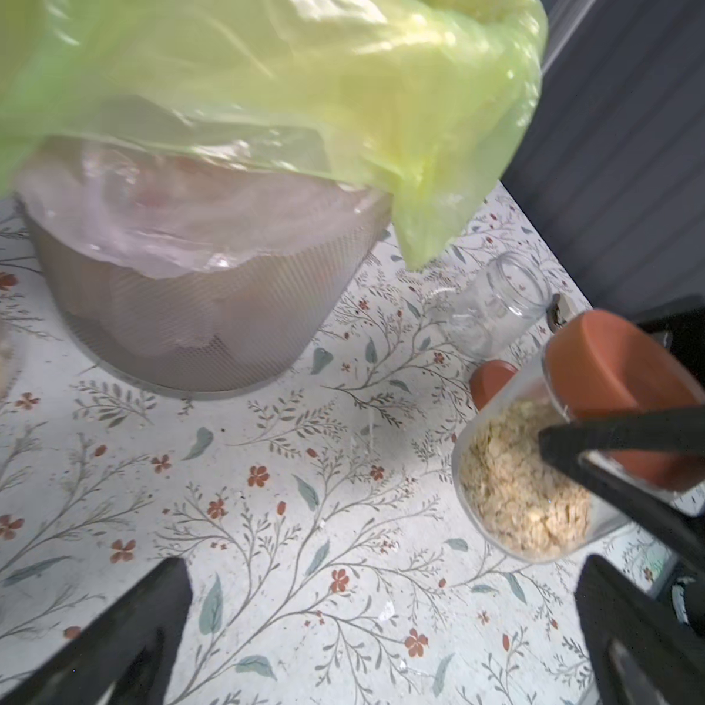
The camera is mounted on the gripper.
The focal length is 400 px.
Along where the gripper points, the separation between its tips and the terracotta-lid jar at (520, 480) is 7.7 cm.
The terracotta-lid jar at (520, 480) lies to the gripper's right.
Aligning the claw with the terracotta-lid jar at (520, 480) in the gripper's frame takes 6.5 cm to the right and 4.5 cm down.
